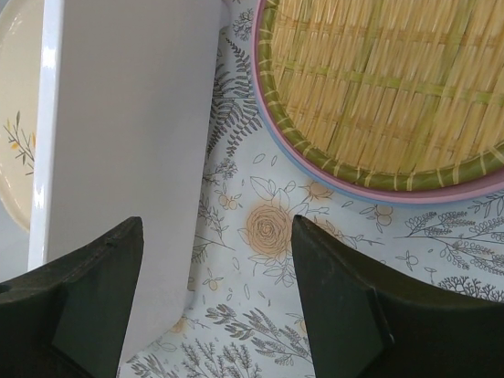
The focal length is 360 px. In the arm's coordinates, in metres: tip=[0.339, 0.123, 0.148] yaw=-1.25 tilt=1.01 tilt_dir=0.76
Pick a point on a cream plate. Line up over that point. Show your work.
Cream plate: pixel (5, 110)
Going straight down, the gripper lands at: (324, 205)
Gap right in the image ≈ -0.267 m
Gap up in the image ≈ 0.084 m
Image right, in the arm's axes = (cos(yaw), sin(yaw)) = (cos(-1.25), sin(-1.25)) = (0.315, -0.949)
Image up, in the arm's axes = (-sin(yaw), cos(yaw)) = (0.949, 0.315)
Move = gap right × image right + gap up × image up = -0.267 × (0.315, -0.949) + 0.084 × (0.949, 0.315) = (-0.004, 0.280) m
New position = tip + move = (0.339, 0.123) + (-0.004, 0.280) = (0.335, 0.403) m
Length of the move = √((-0.004)² + 0.280²) = 0.280 m
Lined up before moving (within 0.02 m)? 0.280 ≥ 0.02, so no
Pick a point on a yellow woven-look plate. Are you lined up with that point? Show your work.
Yellow woven-look plate: pixel (403, 65)
Going straight down, the gripper lands at: (324, 205)
Gap right in the image ≈ 0.056 m
Gap up in the image ≈ 0.086 m
Image right, in the arm's axes = (cos(yaw), sin(yaw)) = (cos(-1.25), sin(-1.25)) = (0.315, -0.949)
Image up, in the arm's axes = (-sin(yaw), cos(yaw)) = (0.949, 0.315)
Move = gap right × image right + gap up × image up = 0.056 × (0.315, -0.949) + 0.086 × (0.949, 0.315) = (0.099, -0.026) m
New position = tip + move = (0.339, 0.123) + (0.099, -0.026) = (0.438, 0.097) m
Length of the move = √(0.099² + (-0.026)²) = 0.102 m
Lined up (within 0.02 m)? 0.102 ≥ 0.02, so no
